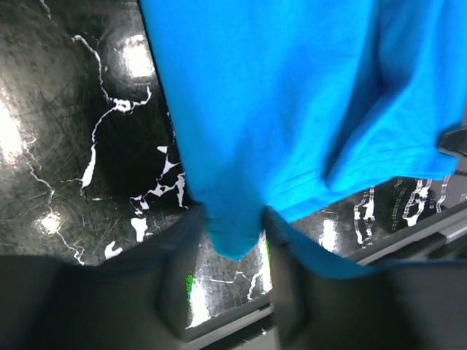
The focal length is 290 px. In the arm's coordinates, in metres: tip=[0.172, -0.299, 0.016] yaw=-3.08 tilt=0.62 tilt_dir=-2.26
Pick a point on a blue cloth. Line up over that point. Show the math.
Blue cloth: at (305, 102)
Spot straight below the gripper: (230, 214)
Gap right in the image ~ 0.039 m
Gap up in the image ~ 0.056 m
Image right, in the arm's axes = (cos(yaw), sin(yaw)) = (cos(-3.08), sin(-3.08)) = (-0.998, -0.062)
Image up, in the arm's axes = (-sin(yaw), cos(yaw)) = (0.062, -0.998)
Move = gap right * image right + gap up * image up = 0.039 * (-0.998, -0.062) + 0.056 * (0.062, -0.998) = (-0.035, -0.058) m
New position = tip + move = (0.172, -0.299) + (-0.035, -0.058) = (0.137, -0.357) m
Length of the move = sqrt((-0.035)**2 + (-0.058)**2) = 0.068 m
Already lined up (within 0.02 m)? 0.068 >= 0.02, so no
